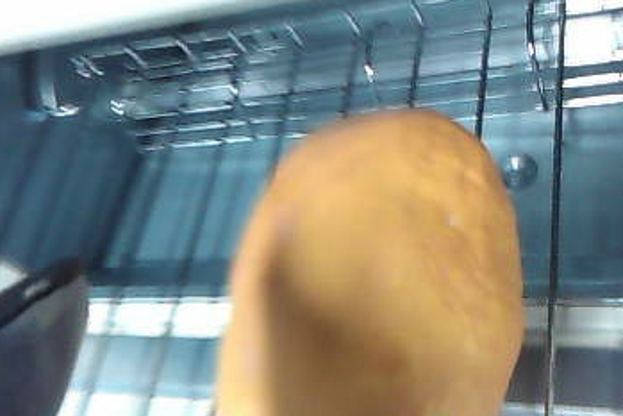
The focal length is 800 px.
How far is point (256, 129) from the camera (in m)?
0.34
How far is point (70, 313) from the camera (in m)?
0.11
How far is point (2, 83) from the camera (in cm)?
29.9
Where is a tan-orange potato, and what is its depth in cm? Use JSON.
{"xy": [372, 343], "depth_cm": 13.7}
